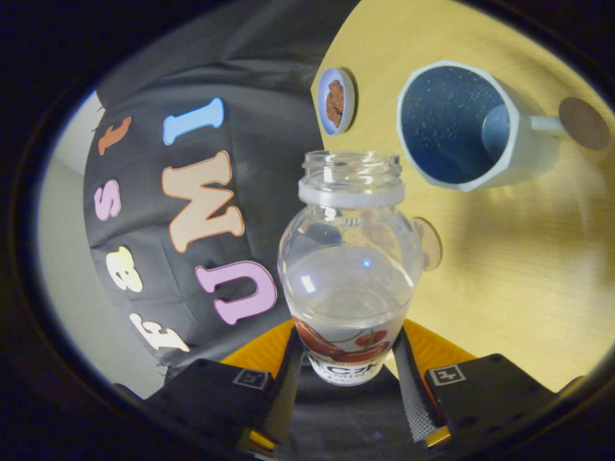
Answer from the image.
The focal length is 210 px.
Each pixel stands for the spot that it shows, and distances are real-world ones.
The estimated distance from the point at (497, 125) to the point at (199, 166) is 32.3 inches.
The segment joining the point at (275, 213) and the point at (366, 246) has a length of 26.6 inches.
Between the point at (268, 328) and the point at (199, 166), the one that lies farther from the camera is the point at (268, 328).
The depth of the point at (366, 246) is 3.0 inches.
